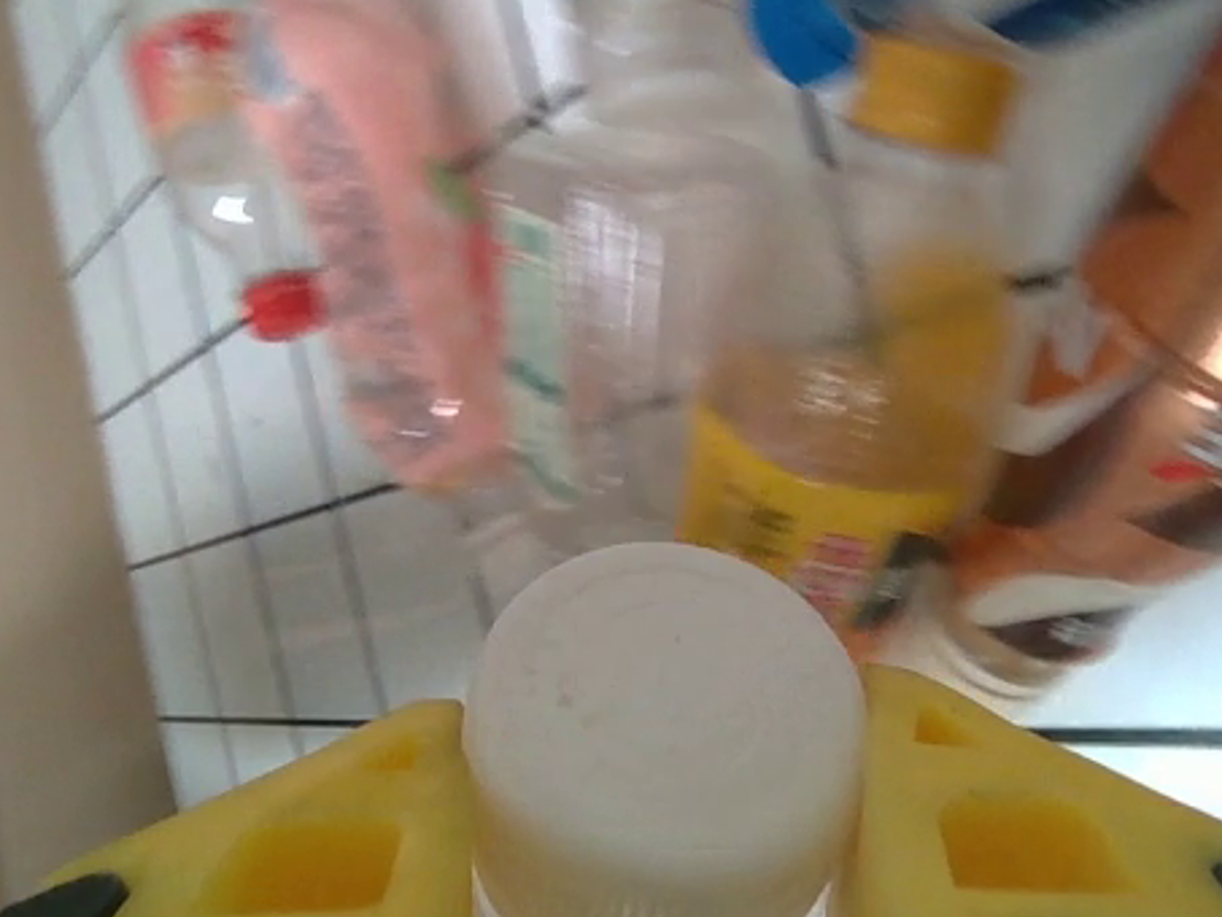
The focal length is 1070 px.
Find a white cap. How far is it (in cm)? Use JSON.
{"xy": [667, 756], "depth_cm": 7.4}
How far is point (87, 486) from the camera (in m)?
0.76
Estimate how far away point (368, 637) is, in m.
0.47
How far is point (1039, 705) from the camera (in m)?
0.24
